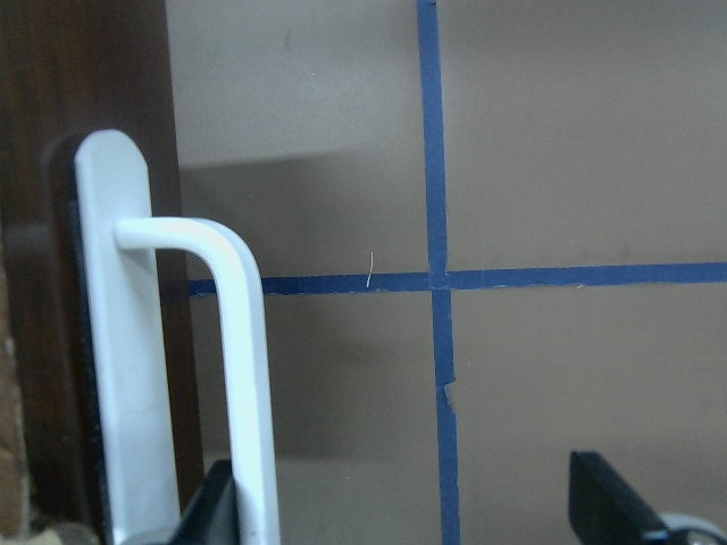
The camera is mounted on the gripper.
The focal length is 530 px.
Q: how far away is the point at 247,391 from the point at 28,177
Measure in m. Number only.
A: 0.071
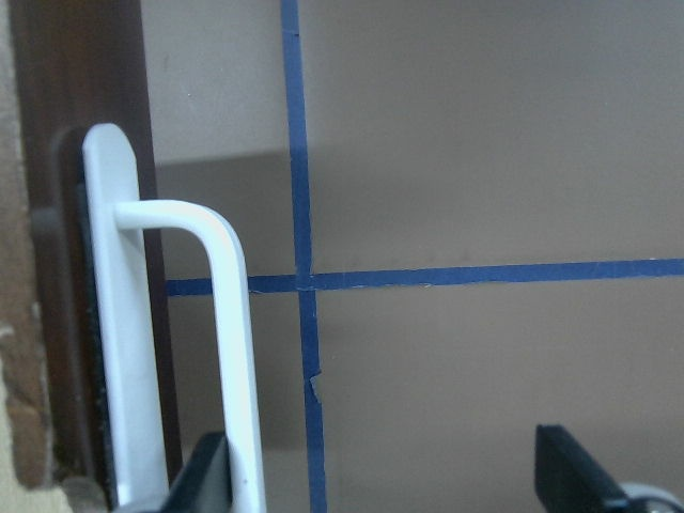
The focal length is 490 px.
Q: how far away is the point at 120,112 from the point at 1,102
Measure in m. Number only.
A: 0.045
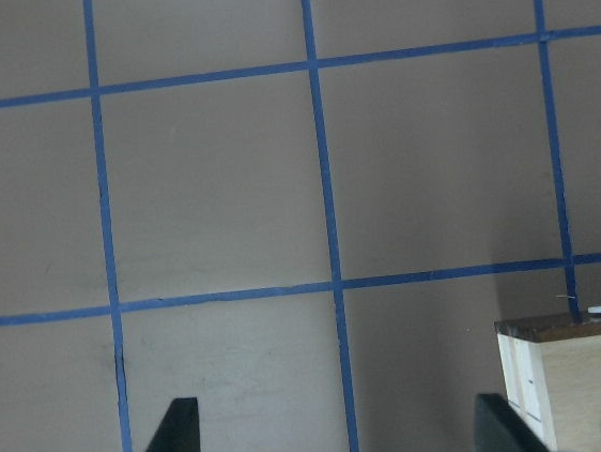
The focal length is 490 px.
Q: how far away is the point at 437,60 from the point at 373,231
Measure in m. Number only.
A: 0.195
